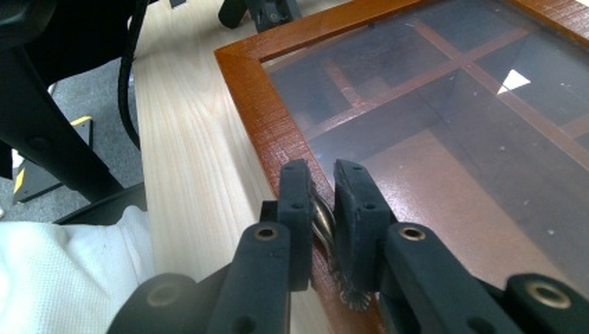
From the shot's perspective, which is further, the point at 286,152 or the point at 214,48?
the point at 214,48

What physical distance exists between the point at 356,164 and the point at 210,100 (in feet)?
0.684

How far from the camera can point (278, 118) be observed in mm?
169

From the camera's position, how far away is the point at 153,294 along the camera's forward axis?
0.056 m

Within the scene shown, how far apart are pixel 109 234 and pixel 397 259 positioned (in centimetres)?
33.9

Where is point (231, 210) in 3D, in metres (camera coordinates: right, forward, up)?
(-0.045, 0.216, -0.032)

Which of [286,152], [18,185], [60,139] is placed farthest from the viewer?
[18,185]

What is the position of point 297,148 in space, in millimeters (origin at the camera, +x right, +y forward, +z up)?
(2, 159, 10)

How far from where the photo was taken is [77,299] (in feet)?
0.812

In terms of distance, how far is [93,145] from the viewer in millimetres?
1298

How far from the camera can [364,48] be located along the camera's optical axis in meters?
0.207

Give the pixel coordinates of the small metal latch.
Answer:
(322, 221)

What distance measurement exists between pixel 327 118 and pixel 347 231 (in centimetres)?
11.2

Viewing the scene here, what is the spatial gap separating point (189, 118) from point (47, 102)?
0.636 ft

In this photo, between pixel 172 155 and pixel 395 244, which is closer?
pixel 395 244

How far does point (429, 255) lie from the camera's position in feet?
0.204

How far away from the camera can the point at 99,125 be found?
4.441 feet

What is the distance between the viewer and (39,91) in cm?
32.3
